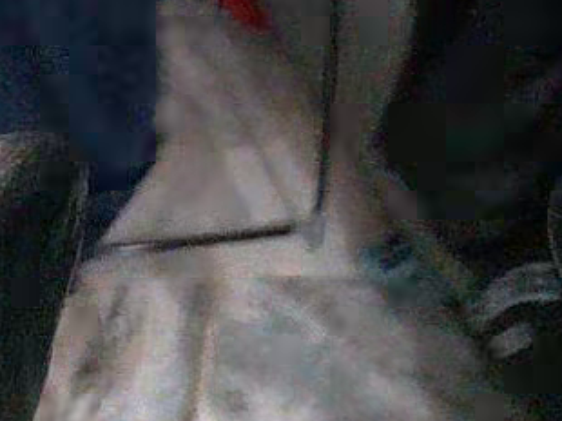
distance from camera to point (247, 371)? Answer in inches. 40.0in
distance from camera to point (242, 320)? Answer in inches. 42.2in
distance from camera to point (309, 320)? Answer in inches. 43.0in
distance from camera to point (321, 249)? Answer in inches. 46.9in
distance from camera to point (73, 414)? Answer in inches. 36.8in
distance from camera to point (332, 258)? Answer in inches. 46.6in
